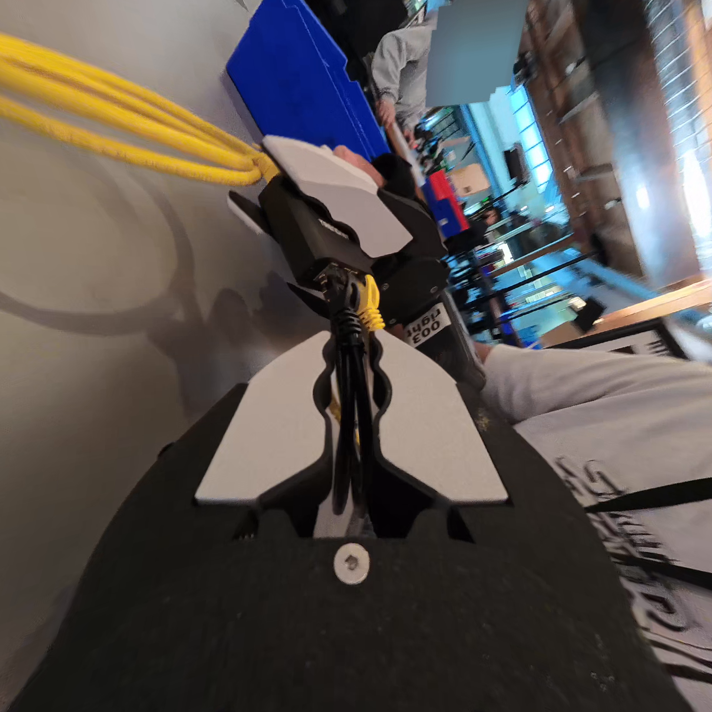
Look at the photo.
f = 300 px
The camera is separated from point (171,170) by 11 cm.
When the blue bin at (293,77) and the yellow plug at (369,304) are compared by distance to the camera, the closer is the yellow plug.
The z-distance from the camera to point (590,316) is 210 cm.
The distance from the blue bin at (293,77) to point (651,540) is 57 cm.
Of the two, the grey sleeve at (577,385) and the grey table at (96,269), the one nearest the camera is the grey table.
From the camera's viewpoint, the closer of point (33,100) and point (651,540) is point (33,100).
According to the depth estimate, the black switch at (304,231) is 13 cm from the camera.
